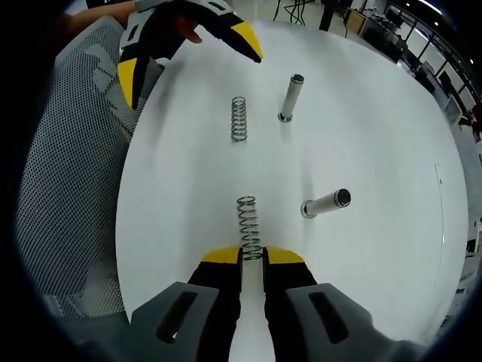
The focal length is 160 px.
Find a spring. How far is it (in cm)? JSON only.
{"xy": [248, 222], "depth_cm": 13.3}
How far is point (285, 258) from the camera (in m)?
0.086
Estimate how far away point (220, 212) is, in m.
0.135
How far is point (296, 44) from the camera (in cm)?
23.8
